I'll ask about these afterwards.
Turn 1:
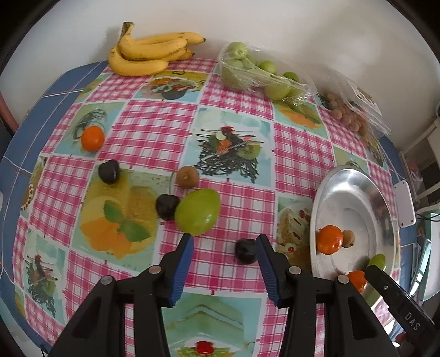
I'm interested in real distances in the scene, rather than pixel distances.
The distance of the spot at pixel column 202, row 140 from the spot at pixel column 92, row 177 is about one hundred sixty-three millimetres.
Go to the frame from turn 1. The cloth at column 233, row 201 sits one hundred ninety-nine millimetres from the camera.
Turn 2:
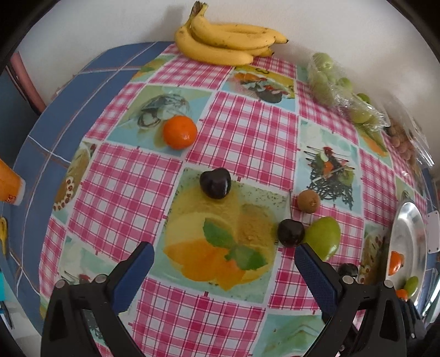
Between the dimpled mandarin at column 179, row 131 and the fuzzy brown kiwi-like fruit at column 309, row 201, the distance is one hundred forty-nine millimetres.
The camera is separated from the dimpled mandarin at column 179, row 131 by one hundred sixty millimetres.
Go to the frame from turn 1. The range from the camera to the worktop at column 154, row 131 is two hundred seventeen millimetres.
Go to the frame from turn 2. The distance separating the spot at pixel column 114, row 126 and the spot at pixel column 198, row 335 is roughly two hundred eighty millimetres.
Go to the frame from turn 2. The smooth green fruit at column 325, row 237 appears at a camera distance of one hundred thirty-two millimetres.
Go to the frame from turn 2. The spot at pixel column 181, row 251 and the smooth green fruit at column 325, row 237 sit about one hundred thirty-six millimetres from each other.
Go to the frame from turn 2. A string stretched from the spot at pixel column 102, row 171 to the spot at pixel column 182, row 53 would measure two hundred sixty-seven millimetres.
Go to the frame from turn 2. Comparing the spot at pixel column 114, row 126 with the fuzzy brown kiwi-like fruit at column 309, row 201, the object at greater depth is the spot at pixel column 114, row 126.
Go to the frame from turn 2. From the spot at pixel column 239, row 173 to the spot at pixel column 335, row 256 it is one hundred fifty-five millimetres.
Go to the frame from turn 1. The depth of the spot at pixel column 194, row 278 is one hundred sixty millimetres.
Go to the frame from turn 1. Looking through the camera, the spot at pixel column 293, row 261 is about one hundred eighty-three millimetres away.
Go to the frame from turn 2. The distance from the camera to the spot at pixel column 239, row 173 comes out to one hundred eighty-two millimetres.
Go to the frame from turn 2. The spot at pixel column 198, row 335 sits one hundred twenty-four millimetres from the camera.
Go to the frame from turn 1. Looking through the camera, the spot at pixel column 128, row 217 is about one hundred seventy-two millimetres away.
